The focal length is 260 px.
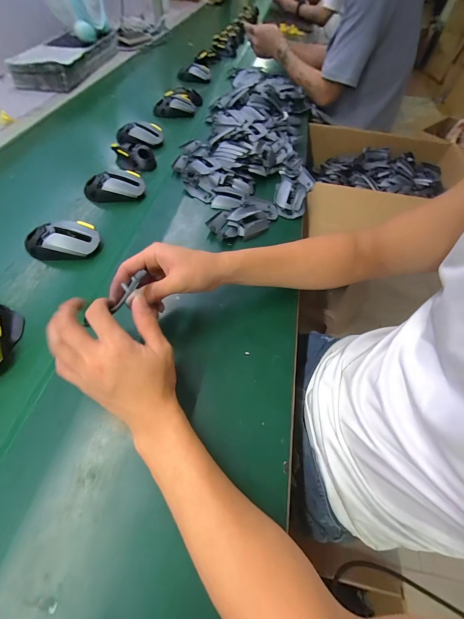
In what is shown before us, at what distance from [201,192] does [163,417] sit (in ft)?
1.499

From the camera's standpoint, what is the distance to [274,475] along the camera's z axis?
282 mm

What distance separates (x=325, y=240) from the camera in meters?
0.381

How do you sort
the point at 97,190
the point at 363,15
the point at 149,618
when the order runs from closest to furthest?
1. the point at 149,618
2. the point at 97,190
3. the point at 363,15

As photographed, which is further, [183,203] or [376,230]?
[183,203]

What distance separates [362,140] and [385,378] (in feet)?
2.884

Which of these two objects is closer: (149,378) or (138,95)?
(149,378)

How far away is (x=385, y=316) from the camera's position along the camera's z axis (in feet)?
4.014

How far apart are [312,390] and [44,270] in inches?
18.20

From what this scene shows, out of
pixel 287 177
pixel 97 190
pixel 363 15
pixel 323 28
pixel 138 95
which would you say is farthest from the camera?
pixel 323 28

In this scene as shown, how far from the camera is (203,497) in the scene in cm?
21.3

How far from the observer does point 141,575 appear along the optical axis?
0.235 m

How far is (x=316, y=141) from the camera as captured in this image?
2.820 ft

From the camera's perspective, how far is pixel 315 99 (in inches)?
35.07

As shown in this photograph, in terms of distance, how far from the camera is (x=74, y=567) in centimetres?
23.0

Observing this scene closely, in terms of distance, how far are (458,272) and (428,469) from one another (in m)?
0.193

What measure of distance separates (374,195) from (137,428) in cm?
75.9

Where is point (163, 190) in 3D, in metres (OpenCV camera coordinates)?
(-0.144, -0.250, 0.541)

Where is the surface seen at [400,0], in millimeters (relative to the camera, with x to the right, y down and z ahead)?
(449, -825, 689)

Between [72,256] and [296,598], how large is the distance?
1.575ft

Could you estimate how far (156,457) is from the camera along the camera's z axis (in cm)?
23.4

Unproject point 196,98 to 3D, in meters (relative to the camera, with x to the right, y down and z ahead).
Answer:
(-0.109, -0.643, 0.787)

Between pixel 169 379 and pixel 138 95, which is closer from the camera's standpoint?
pixel 169 379
